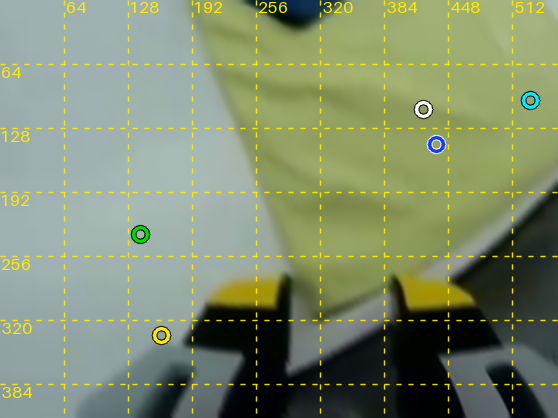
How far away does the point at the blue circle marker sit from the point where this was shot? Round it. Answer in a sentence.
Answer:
The depth is 6 inches.
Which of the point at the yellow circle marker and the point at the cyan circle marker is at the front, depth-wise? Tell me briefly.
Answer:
Looks like the point at the yellow circle marker.
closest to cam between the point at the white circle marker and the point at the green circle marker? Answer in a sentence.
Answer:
It looks like the point at the green circle marker is nearer.
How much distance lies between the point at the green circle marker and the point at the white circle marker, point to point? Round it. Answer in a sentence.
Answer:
I get 6 inches.
